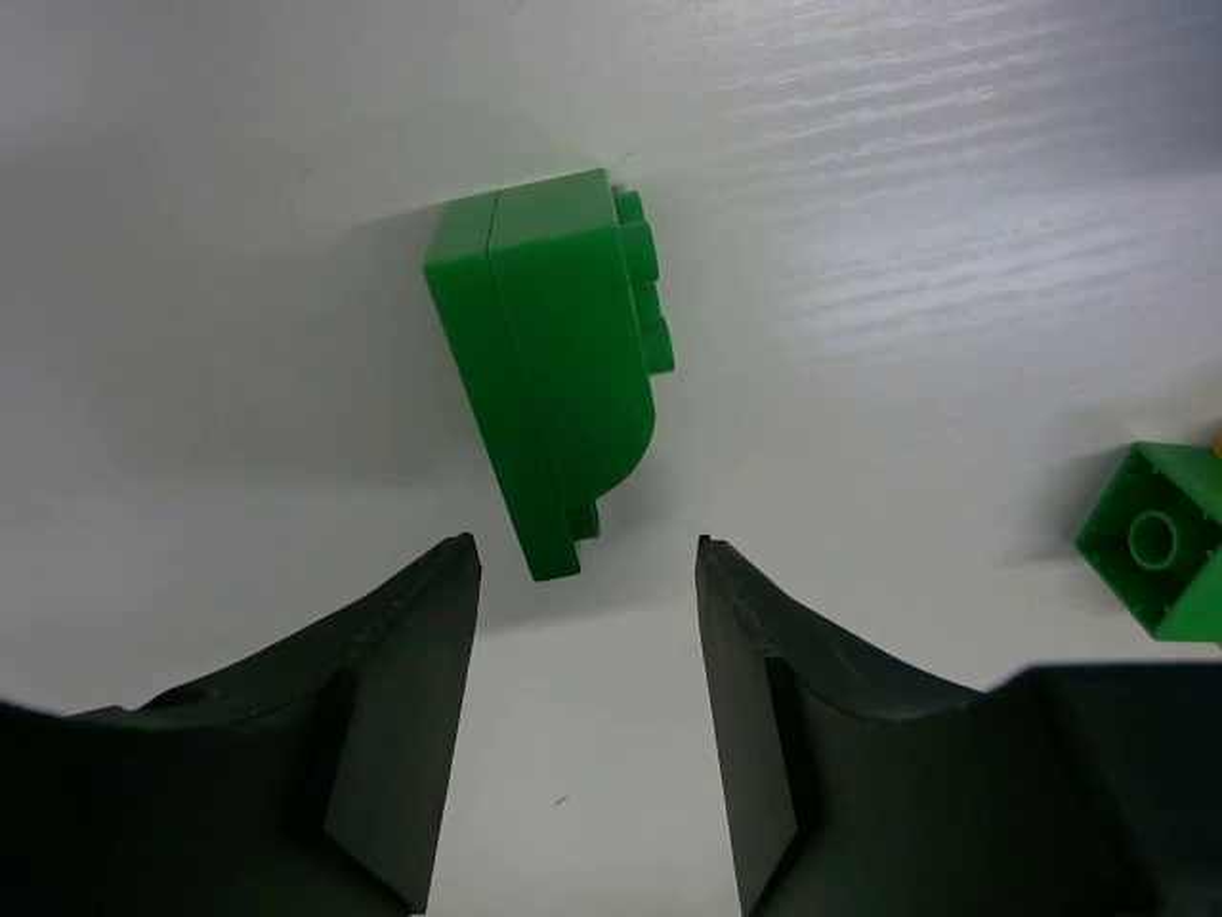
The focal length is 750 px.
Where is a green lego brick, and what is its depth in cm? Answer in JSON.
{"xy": [1152, 535], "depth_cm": 16.6}
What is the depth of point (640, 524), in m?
0.17
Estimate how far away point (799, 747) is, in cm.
6.5
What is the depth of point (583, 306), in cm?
10.8
